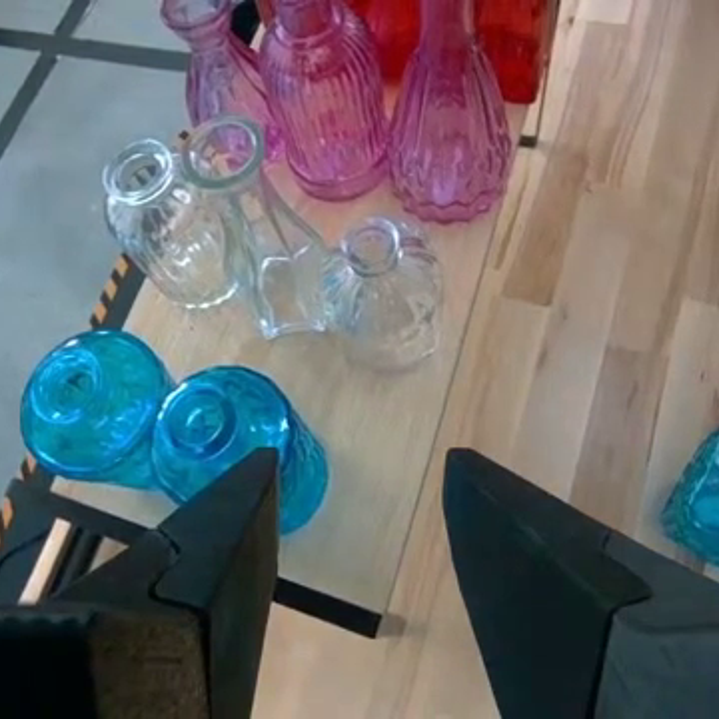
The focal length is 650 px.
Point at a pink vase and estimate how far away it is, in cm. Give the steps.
Pixel: (318, 56)
Endpoints: (272, 106), (383, 88)
Apparent size = √((383 − 272)² + (106 − 88)²) = 112 px
Physical size ≈ 5.8 cm
Depth = focal length × physical size ÷ apparent size = 650 × 5.8 ÷ 112 = 33.7 cm
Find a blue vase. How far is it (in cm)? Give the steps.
Pixel: (100, 386)
Endpoints: (82, 478), (106, 332)
Apparent size = √((106 − 82)² + (478 − 332)²) = 148 px
Physical size ≈ 6.5 cm
Depth = focal length × physical size ÷ apparent size = 650 × 6.5 ÷ 148 = 28.5 cm
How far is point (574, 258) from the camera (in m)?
0.505
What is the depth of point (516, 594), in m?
0.079
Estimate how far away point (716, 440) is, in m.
0.356
